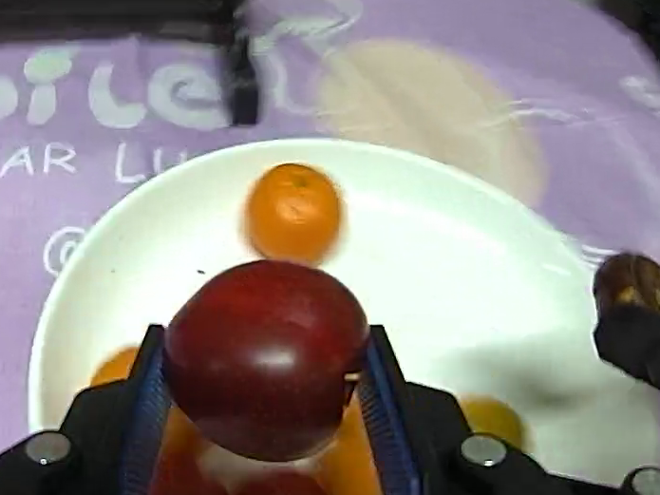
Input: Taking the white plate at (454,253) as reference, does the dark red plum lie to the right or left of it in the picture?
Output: Left.
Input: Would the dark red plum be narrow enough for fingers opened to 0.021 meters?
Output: No.
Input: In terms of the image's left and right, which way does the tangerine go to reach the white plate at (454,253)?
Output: Right.
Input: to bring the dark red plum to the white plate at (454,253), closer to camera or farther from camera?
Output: Farther.
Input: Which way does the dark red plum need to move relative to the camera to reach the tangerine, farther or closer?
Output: Farther.
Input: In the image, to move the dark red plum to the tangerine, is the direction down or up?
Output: Up.
